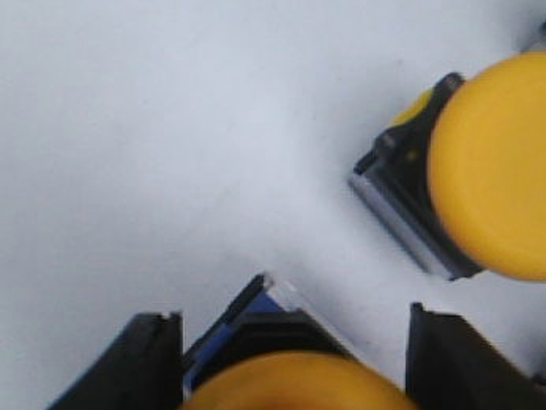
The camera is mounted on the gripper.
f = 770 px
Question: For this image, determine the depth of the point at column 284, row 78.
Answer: That's 20.1 centimetres.

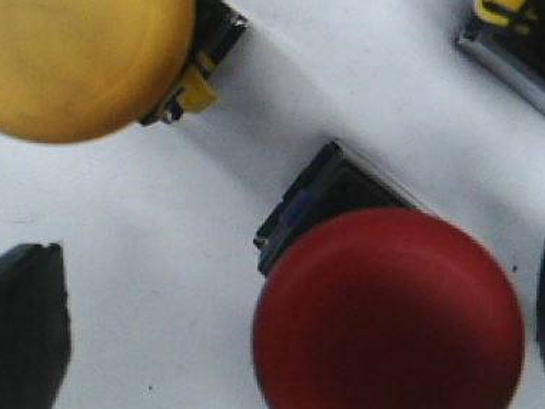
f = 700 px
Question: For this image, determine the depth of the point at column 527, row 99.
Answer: That's 16.0 centimetres.

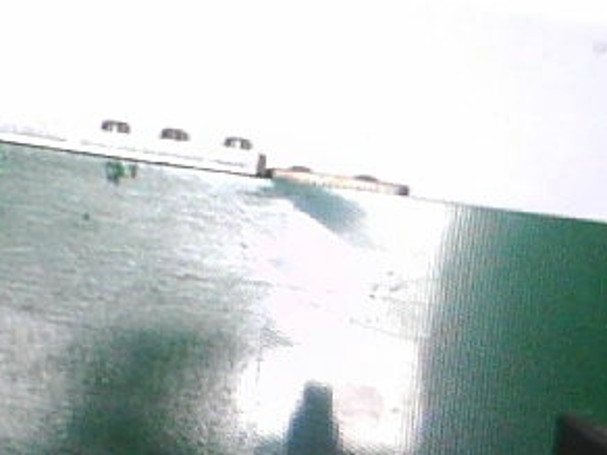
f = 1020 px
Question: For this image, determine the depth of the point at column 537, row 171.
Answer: That's 30.7 centimetres.

